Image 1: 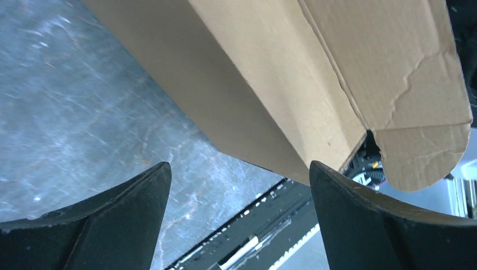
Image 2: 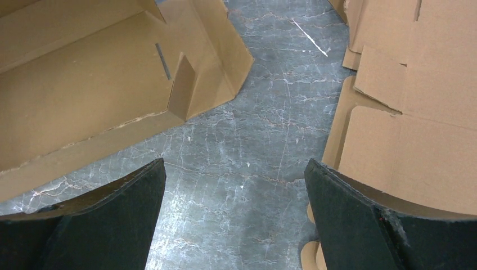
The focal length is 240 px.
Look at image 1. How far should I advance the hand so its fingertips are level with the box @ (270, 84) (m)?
0.032 metres
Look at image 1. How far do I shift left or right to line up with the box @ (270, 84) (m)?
right 0.019 metres
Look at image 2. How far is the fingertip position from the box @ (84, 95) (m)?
0.255 metres
